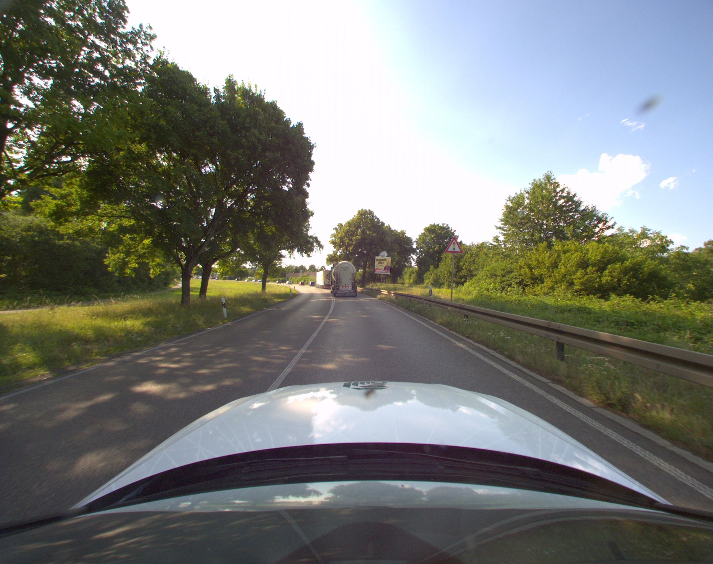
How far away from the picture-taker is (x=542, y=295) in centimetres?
1494

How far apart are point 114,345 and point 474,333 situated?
979cm

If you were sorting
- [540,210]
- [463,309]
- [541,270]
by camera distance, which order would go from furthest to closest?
[540,210] → [541,270] → [463,309]

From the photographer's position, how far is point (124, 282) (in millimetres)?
38731

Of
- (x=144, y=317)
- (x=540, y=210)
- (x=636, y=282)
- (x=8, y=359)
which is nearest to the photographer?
(x=8, y=359)

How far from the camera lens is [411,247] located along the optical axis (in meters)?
74.5

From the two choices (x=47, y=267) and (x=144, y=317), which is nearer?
(x=144, y=317)

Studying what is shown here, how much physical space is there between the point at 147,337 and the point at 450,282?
32.7 metres

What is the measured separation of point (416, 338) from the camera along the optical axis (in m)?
7.09

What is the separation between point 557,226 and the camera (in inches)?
782

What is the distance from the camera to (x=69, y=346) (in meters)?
6.95

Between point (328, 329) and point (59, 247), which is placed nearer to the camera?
point (328, 329)

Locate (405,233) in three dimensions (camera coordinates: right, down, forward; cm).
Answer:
(1242, -1313, 7621)

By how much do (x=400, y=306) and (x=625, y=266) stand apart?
12086 mm

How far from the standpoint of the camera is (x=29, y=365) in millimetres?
5440

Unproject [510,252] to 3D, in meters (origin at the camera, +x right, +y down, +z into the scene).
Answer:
(13.90, -2.58, 24.82)

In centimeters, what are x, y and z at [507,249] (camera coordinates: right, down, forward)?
(1234, -260, 2252)

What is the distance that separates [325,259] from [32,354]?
148 feet

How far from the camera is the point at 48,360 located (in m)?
5.75

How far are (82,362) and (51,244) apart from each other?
99.7ft

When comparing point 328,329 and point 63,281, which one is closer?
point 328,329

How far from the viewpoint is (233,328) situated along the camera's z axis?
9676mm

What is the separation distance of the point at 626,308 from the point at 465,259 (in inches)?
918
